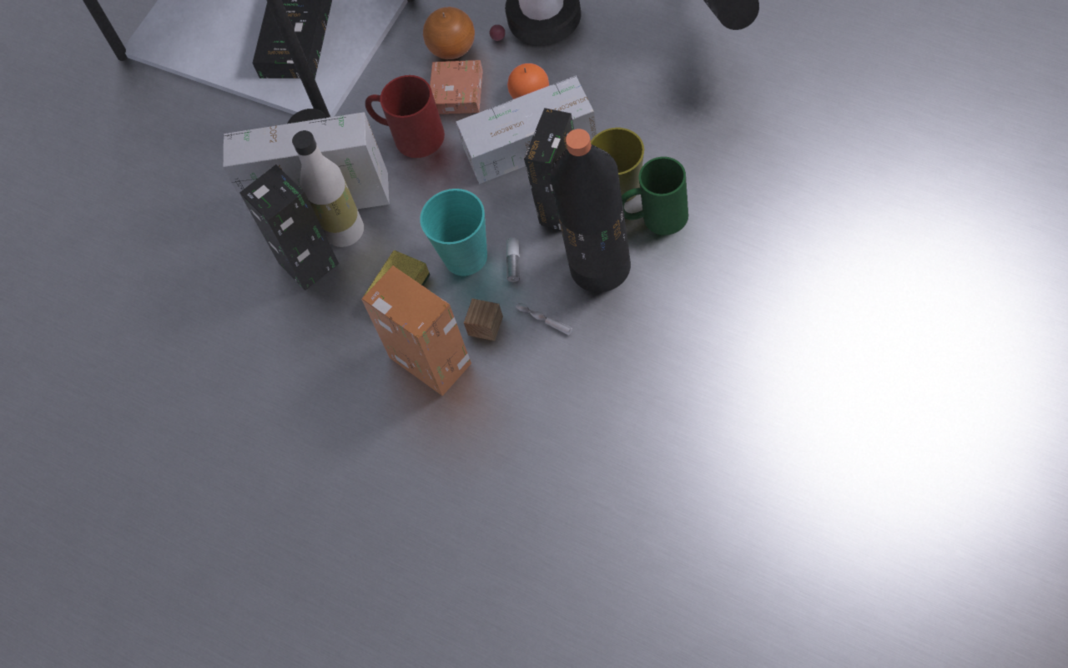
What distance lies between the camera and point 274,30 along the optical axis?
7.565ft

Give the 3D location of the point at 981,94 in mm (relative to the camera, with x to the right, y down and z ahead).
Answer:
(659, -352, 2137)

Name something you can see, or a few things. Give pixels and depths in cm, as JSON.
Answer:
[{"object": "box", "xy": [417, 330], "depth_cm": 187.5}]

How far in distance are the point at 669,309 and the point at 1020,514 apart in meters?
0.54

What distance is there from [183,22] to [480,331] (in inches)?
31.53

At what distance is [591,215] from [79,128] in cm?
93.5

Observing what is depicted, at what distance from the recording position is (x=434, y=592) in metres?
1.89

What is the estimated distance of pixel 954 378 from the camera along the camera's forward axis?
6.338 ft

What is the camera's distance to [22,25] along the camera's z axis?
8.052ft

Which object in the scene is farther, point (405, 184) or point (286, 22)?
point (405, 184)

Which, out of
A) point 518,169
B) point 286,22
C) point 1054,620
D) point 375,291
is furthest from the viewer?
point 518,169

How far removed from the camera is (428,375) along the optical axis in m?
1.98

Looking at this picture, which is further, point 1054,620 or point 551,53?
point 551,53

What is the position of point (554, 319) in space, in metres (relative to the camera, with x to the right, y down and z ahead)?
(0.029, -0.021, 2.043)

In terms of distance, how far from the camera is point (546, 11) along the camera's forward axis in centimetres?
225.1

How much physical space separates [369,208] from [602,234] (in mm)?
426

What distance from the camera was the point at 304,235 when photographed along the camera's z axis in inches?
80.36

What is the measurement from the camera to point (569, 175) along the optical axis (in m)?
1.85
